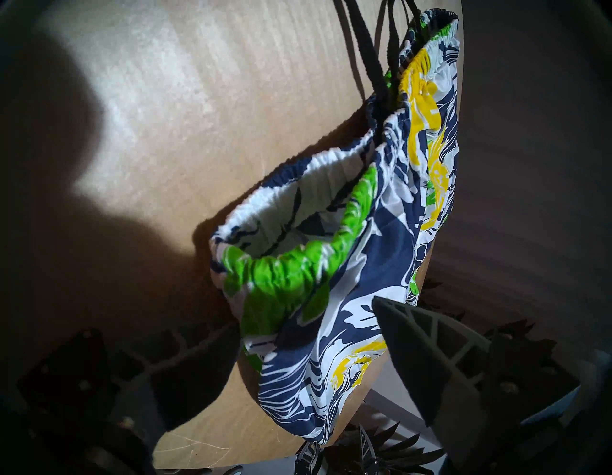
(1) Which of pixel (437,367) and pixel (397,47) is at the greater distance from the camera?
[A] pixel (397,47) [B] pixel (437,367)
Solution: A
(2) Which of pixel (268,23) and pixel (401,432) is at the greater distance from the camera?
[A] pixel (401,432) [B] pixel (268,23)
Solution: A
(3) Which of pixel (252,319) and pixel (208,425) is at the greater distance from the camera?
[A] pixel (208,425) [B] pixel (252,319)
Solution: A
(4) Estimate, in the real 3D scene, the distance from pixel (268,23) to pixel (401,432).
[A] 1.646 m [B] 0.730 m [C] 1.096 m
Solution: A
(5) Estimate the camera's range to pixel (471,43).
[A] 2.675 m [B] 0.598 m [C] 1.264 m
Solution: B
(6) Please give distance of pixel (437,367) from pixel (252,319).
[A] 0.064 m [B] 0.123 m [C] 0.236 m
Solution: A
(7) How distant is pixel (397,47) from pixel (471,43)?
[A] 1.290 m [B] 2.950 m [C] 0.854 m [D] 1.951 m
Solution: C
